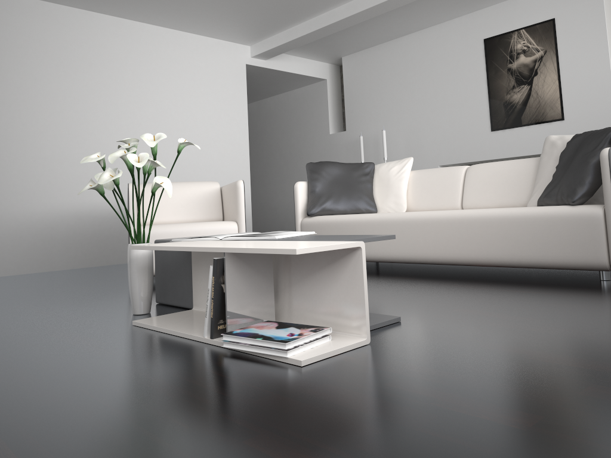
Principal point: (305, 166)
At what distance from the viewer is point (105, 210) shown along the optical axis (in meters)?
5.10

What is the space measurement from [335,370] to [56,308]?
1806mm

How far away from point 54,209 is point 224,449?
4.41 meters

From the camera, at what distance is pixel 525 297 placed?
89.8 inches

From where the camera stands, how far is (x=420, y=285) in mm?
2780

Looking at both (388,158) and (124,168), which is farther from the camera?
(388,158)

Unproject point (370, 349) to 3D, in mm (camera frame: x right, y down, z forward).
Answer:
(191, 544, 1554)

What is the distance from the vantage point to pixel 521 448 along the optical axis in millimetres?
883

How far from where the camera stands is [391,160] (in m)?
6.52

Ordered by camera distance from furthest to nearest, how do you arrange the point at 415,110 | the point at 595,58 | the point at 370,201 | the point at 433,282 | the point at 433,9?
the point at 415,110 > the point at 433,9 > the point at 595,58 > the point at 370,201 > the point at 433,282

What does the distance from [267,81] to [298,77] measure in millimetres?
450

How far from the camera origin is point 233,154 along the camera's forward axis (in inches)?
243

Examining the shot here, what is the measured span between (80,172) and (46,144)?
395 mm

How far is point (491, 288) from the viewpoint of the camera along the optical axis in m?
2.57

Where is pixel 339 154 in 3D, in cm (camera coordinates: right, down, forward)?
(47, -15, 717)

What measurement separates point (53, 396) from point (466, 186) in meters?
3.04

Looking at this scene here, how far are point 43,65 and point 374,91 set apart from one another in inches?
150

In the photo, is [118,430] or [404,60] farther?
[404,60]

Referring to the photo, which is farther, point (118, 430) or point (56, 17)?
point (56, 17)

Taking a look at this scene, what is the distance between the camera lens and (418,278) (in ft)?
10.0

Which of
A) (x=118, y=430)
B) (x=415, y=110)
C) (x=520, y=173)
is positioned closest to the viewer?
(x=118, y=430)

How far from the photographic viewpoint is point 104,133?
5.17m

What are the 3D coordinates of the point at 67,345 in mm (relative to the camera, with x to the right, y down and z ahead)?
(-817, 616, 1800)
